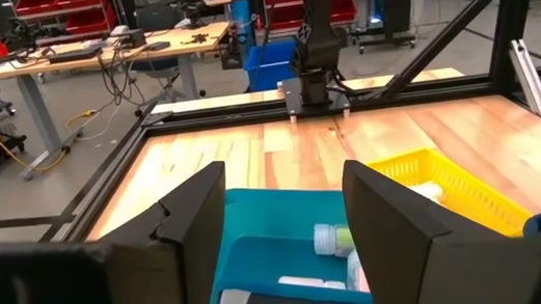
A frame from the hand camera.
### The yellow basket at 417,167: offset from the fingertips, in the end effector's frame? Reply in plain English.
Move 0.203 m to the right, 0.149 m down and 0.288 m forward.

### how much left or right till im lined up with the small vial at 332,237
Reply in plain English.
Estimate: 0.076 m to the right.

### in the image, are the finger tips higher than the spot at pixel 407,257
Yes.

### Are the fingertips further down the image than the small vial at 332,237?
No.

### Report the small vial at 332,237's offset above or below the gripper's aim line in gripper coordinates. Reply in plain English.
For the arm to point straight at the small vial at 332,237, its up/down shift in the tool frame is 0.182 m down.

